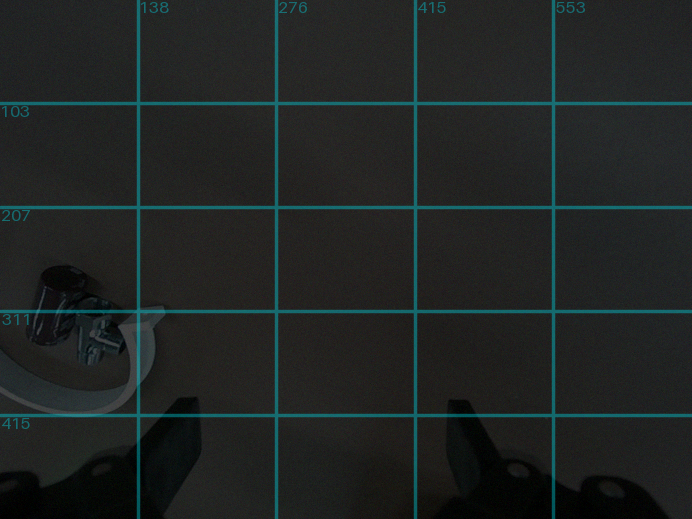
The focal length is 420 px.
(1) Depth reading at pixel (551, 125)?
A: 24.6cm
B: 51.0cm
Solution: A
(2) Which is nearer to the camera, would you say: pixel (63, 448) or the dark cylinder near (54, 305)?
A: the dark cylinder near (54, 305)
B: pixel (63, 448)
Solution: A
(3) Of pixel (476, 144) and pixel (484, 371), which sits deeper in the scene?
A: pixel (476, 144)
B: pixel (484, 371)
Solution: B
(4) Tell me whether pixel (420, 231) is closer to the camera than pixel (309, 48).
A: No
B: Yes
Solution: A
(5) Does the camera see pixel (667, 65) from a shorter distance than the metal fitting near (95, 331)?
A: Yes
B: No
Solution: A
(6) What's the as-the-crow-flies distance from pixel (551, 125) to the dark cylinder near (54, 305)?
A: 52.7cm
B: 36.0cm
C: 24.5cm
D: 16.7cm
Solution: B
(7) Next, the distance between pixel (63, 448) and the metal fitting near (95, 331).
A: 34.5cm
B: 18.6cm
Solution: B
